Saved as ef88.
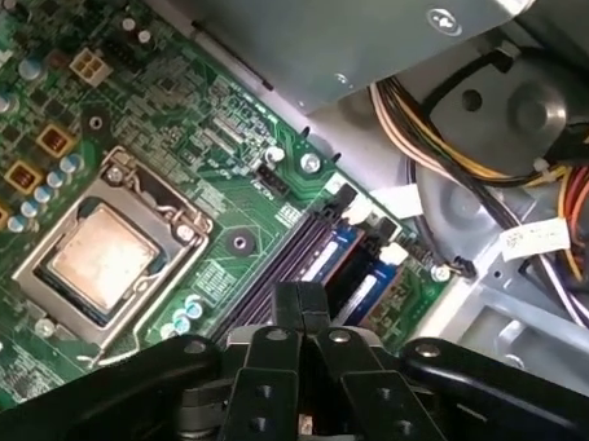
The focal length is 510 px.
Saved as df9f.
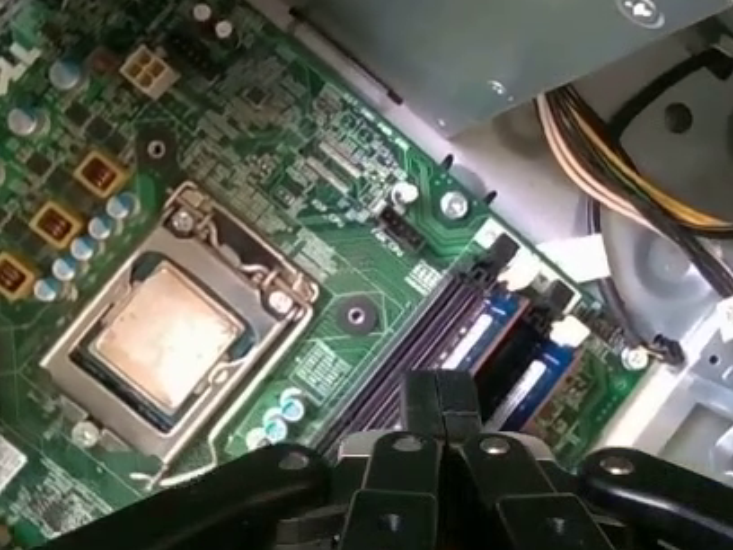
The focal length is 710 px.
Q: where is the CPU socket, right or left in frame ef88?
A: left
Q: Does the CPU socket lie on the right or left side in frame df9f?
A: left
